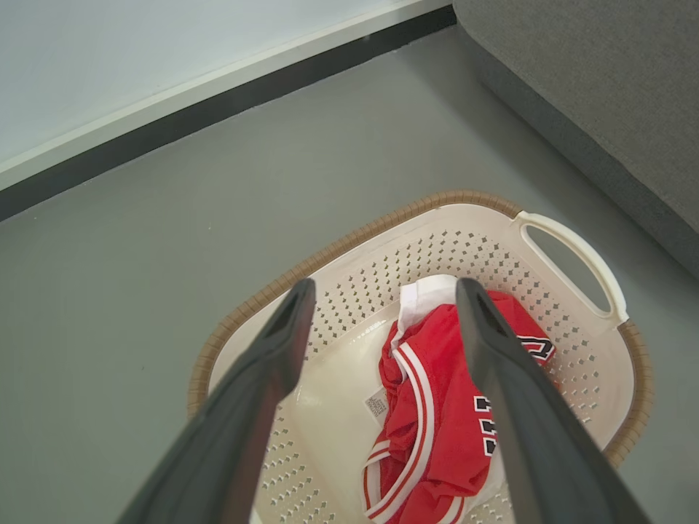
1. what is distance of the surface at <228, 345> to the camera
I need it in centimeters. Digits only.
25.0
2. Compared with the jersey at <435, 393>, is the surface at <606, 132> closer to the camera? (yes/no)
no
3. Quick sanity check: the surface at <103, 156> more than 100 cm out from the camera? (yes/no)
no
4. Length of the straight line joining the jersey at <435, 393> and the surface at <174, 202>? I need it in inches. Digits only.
15.7
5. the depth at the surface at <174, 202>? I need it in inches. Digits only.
18.8
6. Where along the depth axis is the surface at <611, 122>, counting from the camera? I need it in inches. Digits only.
13.3
